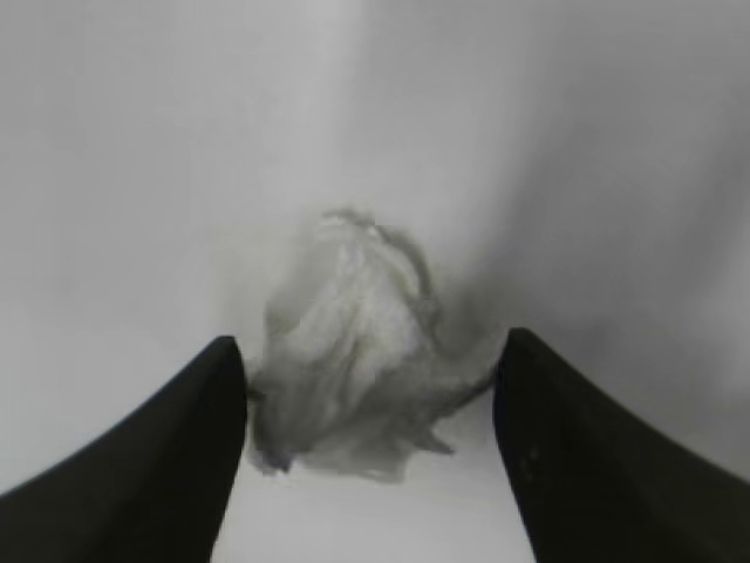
Give me the in-plane correction for aiming the gripper at the wad at (358,353).
0.003 m to the left, 0.005 m up
